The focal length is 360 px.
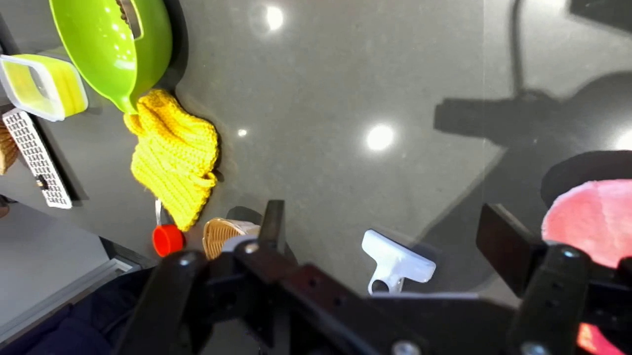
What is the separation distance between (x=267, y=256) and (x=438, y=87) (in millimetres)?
281

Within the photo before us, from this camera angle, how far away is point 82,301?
143.5 cm

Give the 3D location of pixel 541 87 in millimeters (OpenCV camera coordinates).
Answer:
(181, -73, 291)

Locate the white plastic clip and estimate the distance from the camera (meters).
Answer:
(397, 259), 0.423 meters

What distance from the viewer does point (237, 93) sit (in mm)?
490

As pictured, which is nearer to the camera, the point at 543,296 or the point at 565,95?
the point at 543,296

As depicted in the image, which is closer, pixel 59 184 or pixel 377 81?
pixel 377 81

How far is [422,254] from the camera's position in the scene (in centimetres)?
42.4

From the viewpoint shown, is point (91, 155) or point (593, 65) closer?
point (593, 65)

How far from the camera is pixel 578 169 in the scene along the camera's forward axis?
0.299 m

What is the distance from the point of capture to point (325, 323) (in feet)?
0.261

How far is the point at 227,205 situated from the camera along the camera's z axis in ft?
2.014

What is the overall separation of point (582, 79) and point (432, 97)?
11.5 cm

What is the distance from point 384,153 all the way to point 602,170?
0.188 metres

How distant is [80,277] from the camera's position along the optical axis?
3.832m

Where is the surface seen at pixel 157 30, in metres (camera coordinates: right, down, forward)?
(-0.198, -0.184, 0.450)

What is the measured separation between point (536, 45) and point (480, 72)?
4.4 cm

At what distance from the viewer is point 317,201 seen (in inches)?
19.21
